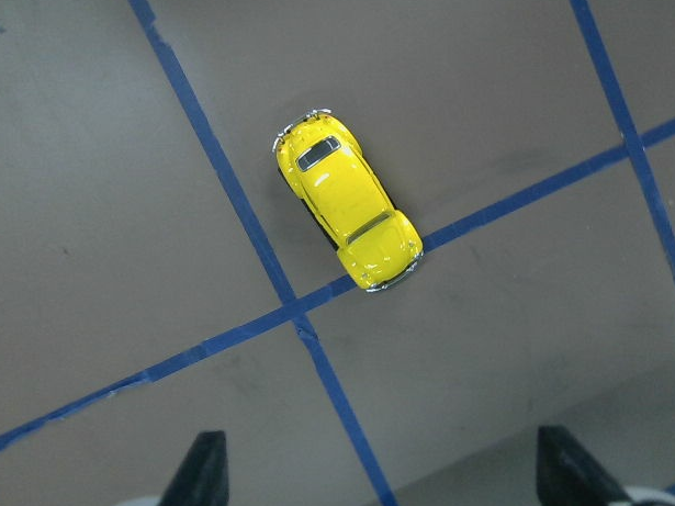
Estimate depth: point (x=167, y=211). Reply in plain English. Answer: 31.4 cm.
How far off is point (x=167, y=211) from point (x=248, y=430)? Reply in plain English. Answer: roughly 15.2 cm
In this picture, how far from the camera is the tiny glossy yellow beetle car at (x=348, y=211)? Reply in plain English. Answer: The depth is 28.3 cm.
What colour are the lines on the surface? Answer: Dark blue
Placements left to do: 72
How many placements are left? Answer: 72 placements
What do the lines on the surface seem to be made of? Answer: They seem to be made of strips of adhesive tape.
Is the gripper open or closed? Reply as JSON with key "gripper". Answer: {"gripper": "open"}
